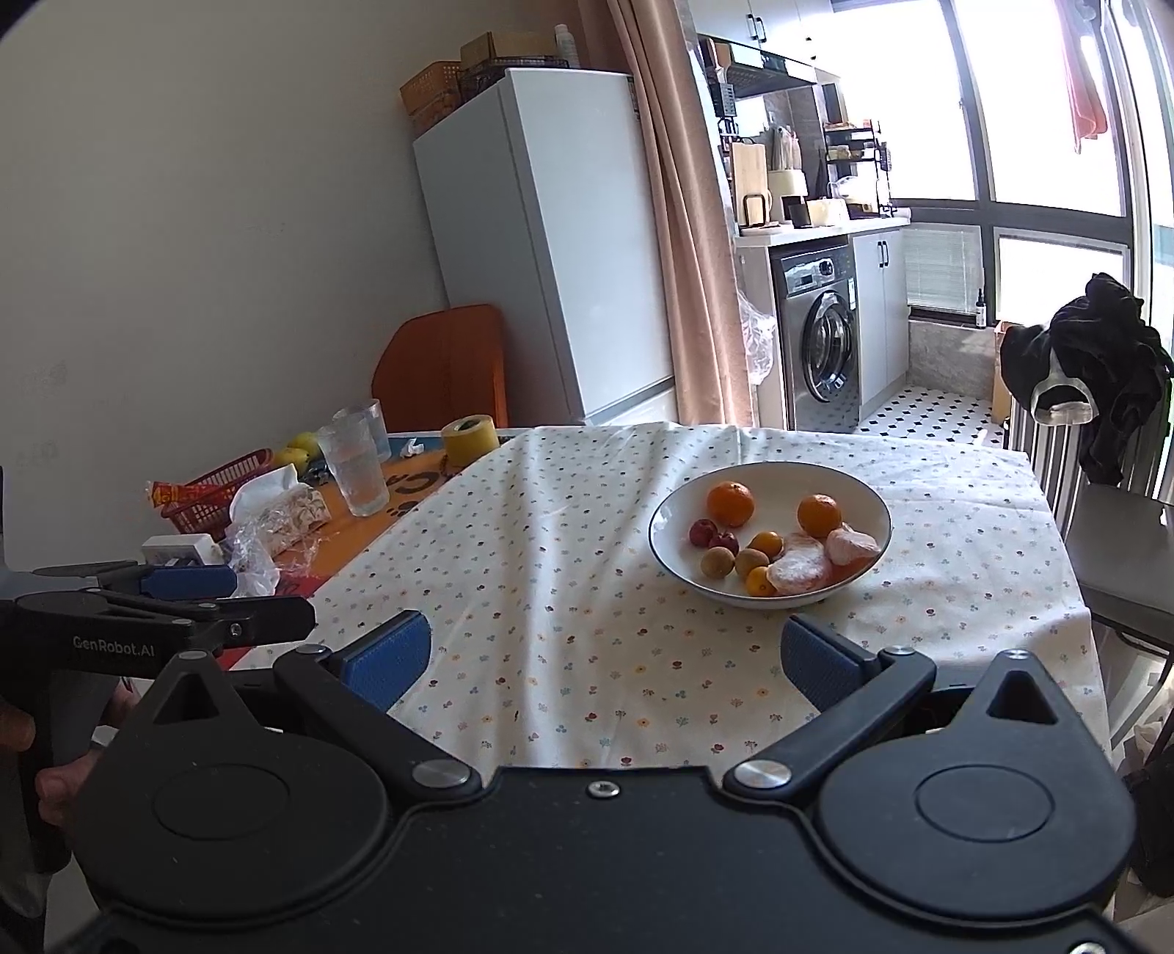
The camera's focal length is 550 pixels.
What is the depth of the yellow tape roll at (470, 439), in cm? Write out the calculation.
Physical size: about 7.9 cm
Edges: (445, 447), (496, 433)
Apparent size = sqrt((496 - 445)^2 + (447 - 433)^2) = 53 px
Depth = focal length * physical size / apparent size = 550 * 7.9 / 53 = 82.0 cm
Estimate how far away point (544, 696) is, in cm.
36.6
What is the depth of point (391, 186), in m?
1.351
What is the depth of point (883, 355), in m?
2.354
